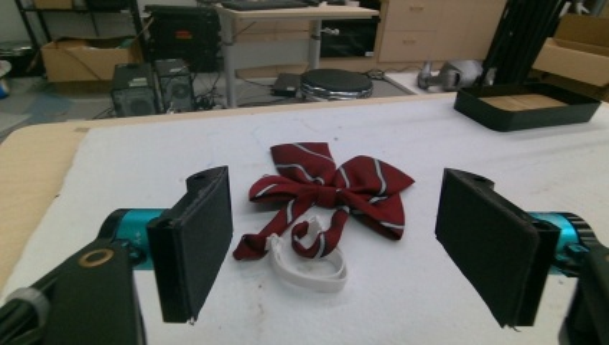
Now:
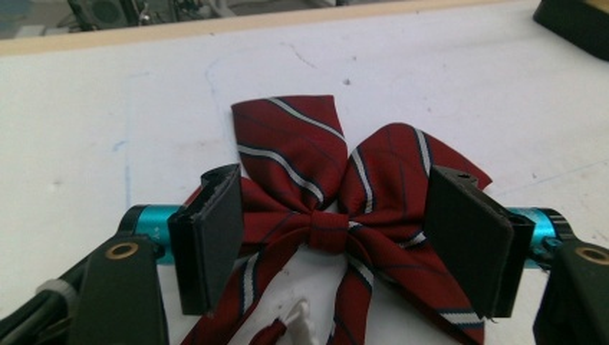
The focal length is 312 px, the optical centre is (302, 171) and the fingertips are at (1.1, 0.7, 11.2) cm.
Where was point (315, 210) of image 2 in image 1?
[320, 185]
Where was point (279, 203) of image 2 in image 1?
[300, 183]
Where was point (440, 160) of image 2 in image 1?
[387, 171]
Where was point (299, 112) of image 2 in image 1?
[309, 150]
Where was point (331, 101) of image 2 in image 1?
[326, 145]
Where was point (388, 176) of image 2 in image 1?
[358, 175]
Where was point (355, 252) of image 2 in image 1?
[341, 201]
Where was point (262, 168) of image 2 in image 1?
[290, 171]
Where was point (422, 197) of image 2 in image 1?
[375, 183]
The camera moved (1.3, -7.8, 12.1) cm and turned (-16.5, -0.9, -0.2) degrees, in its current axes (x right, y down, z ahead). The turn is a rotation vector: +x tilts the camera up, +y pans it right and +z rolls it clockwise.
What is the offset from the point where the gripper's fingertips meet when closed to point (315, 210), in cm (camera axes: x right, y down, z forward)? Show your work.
Same point in image 1: (320, 185)
Lens distortion: small
With the camera's turn undone = (320, 185) rotated by (16.5, 0.9, 0.2) degrees = (326, 94)
Parallax in y = 94 − 210 = -116 px
Pixels from centre = 94 − 171 = -77 px
Depth = (focal length × move down − pixels from centre × move ahead) ÷ parallax = (312 × (-7.8) − (-77) × 12.1) ÷ (-116) = (-2433.6 − (-931.7)) ÷ (-116) = -1501.9 ÷ (-116) = 12.9 cm
Right of the camera = (x − centre x) × depth ÷ focal length = (315 − 302) × 12.9 ÷ 312 = 0.5 cm
Down from the camera = (y − centre y) × depth ÷ focal length = (210 − 171) × 12.9 ÷ 312 = 1.6 cm
Offset = (right, down, depth) − fingertips = (0.5, 1.6, 12.9) − (1.1, 0.7, 11.2) = (-0.6, 0.9, 1.7) cm
If I closed now, would that point be between the fingertips? maybe
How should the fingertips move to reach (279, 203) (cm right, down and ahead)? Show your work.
Same point in image 1: (300, 183)
Lens distortion: small
With the camera's turn undone = (300, 183) rotated by (16.5, 0.9, 0.2) degrees = (305, 91)
Parallax in y = 91 − 203 = -112 px
Pixels from centre = 91 − 171 = -80 px
Depth = (focal length × move down − pixels from centre × move ahead) ÷ parallax = (312 × (-7.8) − (-80) × 12.1) ÷ (-112) = (-2433.6 − (-968)) ÷ (-112) = -1465.6 ÷ (-112) = 13.1 cm
Right of the camera = (x − centre x) × depth ÷ focal length = (279 − 302) × 13.1 ÷ 312 = -1.0 cm
Down from the camera = (y − centre y) × depth ÷ focal length = (203 − 171) × 13.1 ÷ 312 = 1.3 cm
Offset = (right, down, depth) − fingertips = (-1.0, 1.3, 13.1) − (1.1, 0.7, 11.2) = (-2.1, 0.6, 1.9) cm
If I closed now, would that point be between the fingertips? maybe
